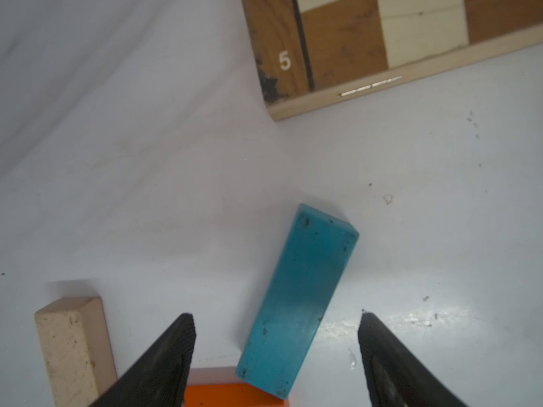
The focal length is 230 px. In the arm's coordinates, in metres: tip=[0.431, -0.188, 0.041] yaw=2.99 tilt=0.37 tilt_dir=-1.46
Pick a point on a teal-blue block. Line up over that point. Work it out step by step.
Teal-blue block: at (298, 299)
Going straight down, the gripper lands at: (281, 306)
Offset right in the image ~ 0.009 m
Offset up in the image ~ 0.003 m
Image right, in the arm's axes = (cos(yaw), sin(yaw)) = (cos(2.99), sin(2.99)) = (-0.989, 0.151)
Image up, in the arm's axes = (-sin(yaw), cos(yaw)) = (-0.151, -0.989)
Move = offset right * image right + offset up * image up = 0.009 * (-0.989, 0.151) + 0.003 * (-0.151, -0.989) = (-0.009, -0.002) m
Goal = tip + move = (0.431, -0.188) + (-0.009, -0.002) = (0.422, -0.190) m
Distance to move = sqrt((-0.009)**2 + (-0.002)**2) = 0.009 m
Lined up to begin with (within 0.02 m)? 0.009 < 0.02, so yes
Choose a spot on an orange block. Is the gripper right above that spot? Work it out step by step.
Orange block: at (233, 391)
Going straight down, the gripper lands at: (281, 306)
Offset right in the image ~ -0.029 m
Offset up in the image ~ -0.058 m
Image right, in the arm's axes = (cos(yaw), sin(yaw)) = (cos(2.99), sin(2.99)) = (-0.989, 0.151)
Image up, in the arm's axes = (-sin(yaw), cos(yaw)) = (-0.151, -0.989)
Move = offset right * image right + offset up * image up = -0.029 * (-0.989, 0.151) + (-0.058) * (-0.151, -0.989) = (0.037, 0.053) m
Goal = tip + move = (0.431, -0.188) + (0.037, 0.053) = (0.468, -0.135) m
Distance to move = sqrt(0.037**2 + 0.053**2) = 0.065 m
Lined up (within 0.02 m)? 0.065 >= 0.02, so no
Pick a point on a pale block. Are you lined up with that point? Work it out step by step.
Pale block: at (73, 348)
Going straight down, the gripper lands at: (281, 306)
Offset right in the image ~ -0.116 m
Offset up in the image ~ -0.031 m
Image right, in the arm's axes = (cos(yaw), sin(yaw)) = (cos(2.99), sin(2.99)) = (-0.989, 0.151)
Image up, in the arm's axes = (-sin(yaw), cos(yaw)) = (-0.151, -0.989)
Move = offset right * image right + offset up * image up = -0.116 * (-0.989, 0.151) + (-0.031) * (-0.151, -0.989) = (0.119, 0.013) m
Goal = tip + move = (0.431, -0.188) + (0.119, 0.013) = (0.550, -0.175) m
Distance to move = sqrt(0.119**2 + 0.013**2) = 0.120 m
Lined up (within 0.02 m)? 0.120 >= 0.02, so no
